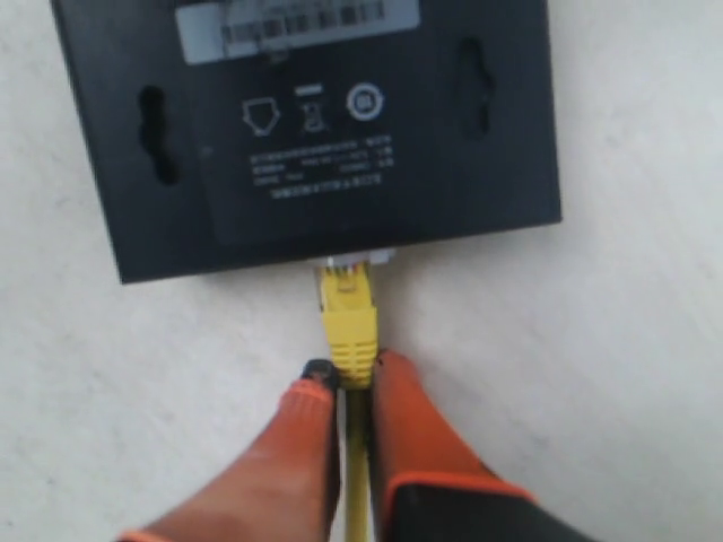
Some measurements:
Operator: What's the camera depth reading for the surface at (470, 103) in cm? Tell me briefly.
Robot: 9.7 centimeters.
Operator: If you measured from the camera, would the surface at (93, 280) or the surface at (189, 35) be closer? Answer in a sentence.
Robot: The surface at (189, 35) is closer to the camera.
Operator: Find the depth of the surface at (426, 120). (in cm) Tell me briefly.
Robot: 9.7 centimeters.
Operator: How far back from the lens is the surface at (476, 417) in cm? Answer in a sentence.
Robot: The surface at (476, 417) sits about 13.6 centimeters away.
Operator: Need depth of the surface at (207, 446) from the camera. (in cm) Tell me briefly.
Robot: Somewhere near 13.9 centimeters.
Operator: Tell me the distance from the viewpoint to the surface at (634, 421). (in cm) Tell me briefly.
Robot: About 13.7 centimeters from the camera.
